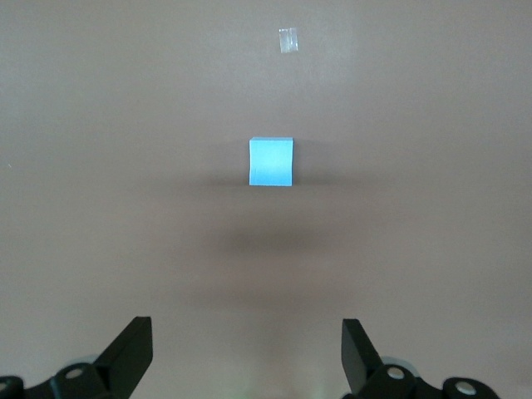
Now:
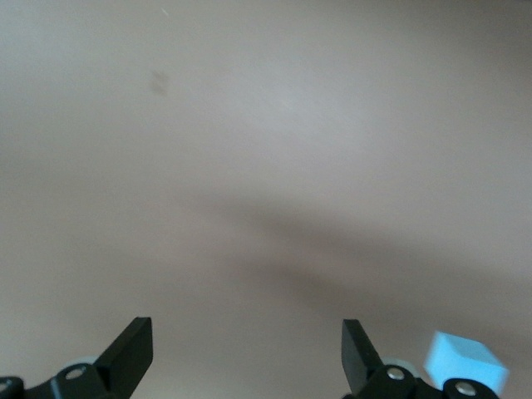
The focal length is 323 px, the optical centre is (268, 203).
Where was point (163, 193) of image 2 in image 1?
[317, 143]
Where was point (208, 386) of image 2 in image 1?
[397, 309]
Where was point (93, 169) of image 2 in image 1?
[242, 142]
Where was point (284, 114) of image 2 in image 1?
[423, 26]
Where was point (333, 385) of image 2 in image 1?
[515, 269]
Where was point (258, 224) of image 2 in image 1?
[416, 143]
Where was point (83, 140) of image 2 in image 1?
[225, 118]
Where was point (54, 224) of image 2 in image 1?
[215, 208]
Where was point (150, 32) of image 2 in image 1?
out of view
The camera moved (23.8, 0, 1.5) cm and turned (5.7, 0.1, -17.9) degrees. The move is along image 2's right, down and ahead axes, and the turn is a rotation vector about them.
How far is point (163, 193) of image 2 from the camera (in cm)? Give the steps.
Match in image 1: (317, 143)
Lens distortion: small
Without the rotation = (317, 143) rotated by (-5.7, -0.1, 17.9) degrees = (327, 193)
Parallax in x = 327 - 163 = 164 px
Pixels from centre = 327 - 268 = 59 px
Depth = (focal length * move right - pixels from centre * move ahead) / parallax = (323 * 23.8 - 59 * 1.5) / 164 = (7687.4 - 88.5) / 164 = 7598.9 / 164 = 46.3 cm
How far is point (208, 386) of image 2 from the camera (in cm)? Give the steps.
Match in image 1: (397, 309)
Lens distortion: small
Without the rotation = (397, 309) rotated by (-5.7, -0.1, 17.9) degrees = (356, 382)
Parallax in x = 356 - 208 = 148 px
Pixels from centre = 356 - 268 = 88 px
Depth = (focal length * move right - pixels from centre * move ahead) / parallax = (323 * 23.8 - 88 * 1.5) / 148 = (7687.4 - 132) / 148 = 7555.4 / 148 = 51.0 cm
